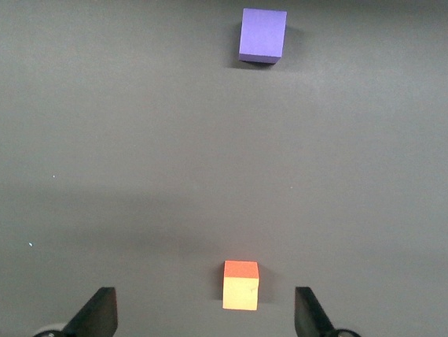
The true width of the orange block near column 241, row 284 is 0.061 meters.
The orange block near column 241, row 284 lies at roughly 0.517 meters from the camera.
